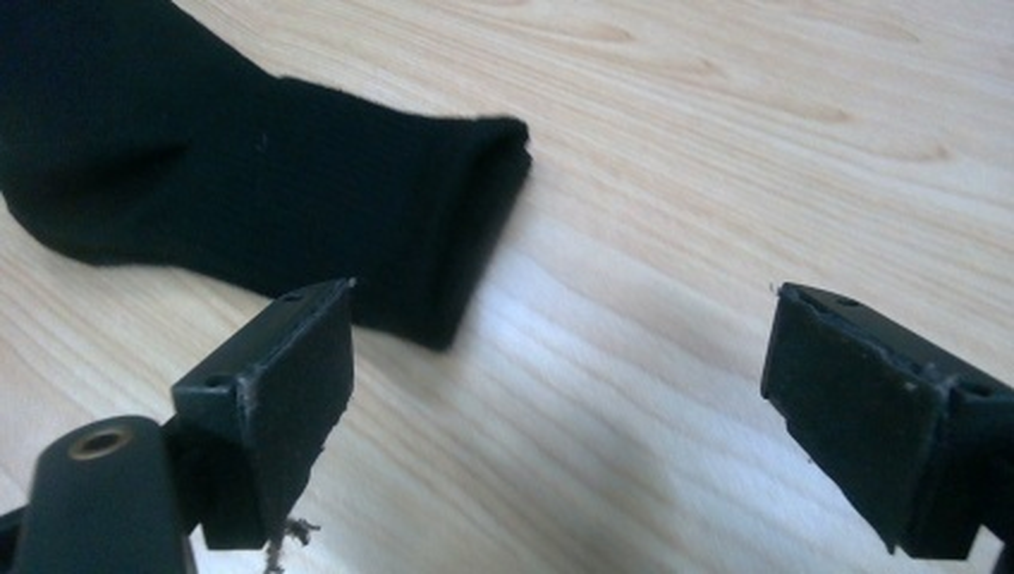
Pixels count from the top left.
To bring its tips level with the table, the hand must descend 3.2 centimetres.
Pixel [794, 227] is 0.0 centimetres above the table.
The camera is 13.3 centimetres above the table.
